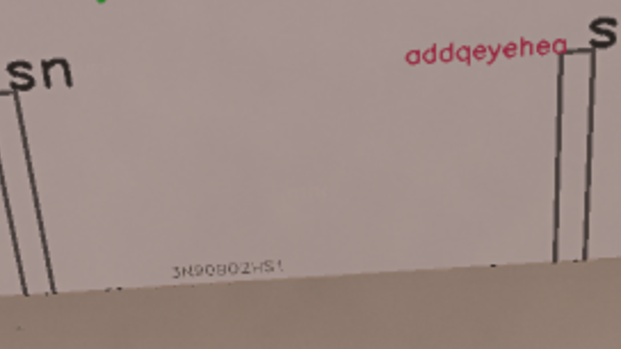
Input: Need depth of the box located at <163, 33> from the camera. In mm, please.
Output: 142 mm.
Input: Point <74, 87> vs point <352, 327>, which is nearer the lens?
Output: Point <74, 87>.
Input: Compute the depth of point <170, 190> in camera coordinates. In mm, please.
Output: 151 mm.
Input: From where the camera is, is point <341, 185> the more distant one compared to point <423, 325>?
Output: No.
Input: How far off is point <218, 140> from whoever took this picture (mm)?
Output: 148 mm.
